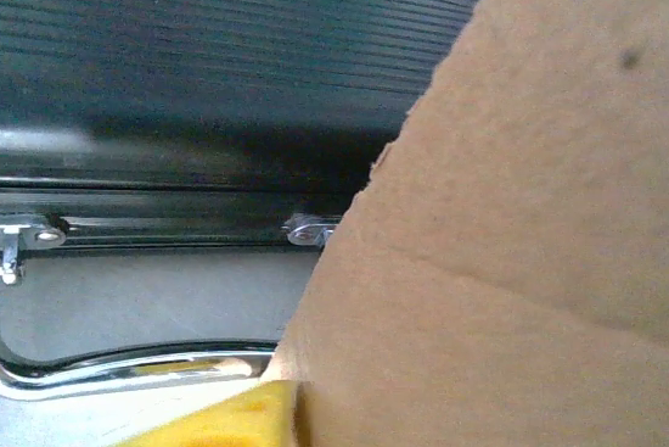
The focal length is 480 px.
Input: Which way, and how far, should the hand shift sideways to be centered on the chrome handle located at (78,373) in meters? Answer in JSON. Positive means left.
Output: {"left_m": 0.060}
